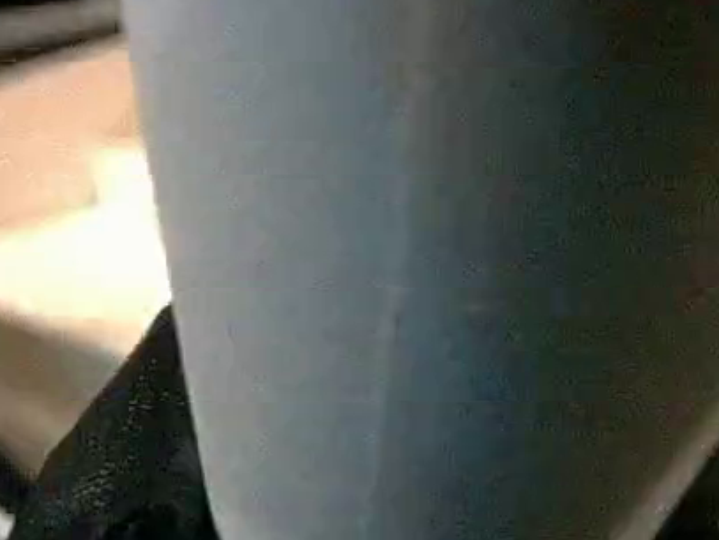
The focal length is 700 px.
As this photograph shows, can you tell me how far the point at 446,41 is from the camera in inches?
1.54

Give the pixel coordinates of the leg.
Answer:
[433,214]

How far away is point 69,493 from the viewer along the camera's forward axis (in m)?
0.072

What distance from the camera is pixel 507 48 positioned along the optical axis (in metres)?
0.039

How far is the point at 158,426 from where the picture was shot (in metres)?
0.079

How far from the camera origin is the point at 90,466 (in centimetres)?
7.5

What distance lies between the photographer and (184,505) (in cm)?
7.4

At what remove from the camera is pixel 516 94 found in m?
0.040

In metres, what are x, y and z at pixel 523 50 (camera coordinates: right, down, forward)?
(0.009, -0.012, 0.039)

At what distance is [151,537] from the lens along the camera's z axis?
2.81 inches

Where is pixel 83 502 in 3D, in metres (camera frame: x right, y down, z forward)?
(-0.029, 0.024, 0.072)
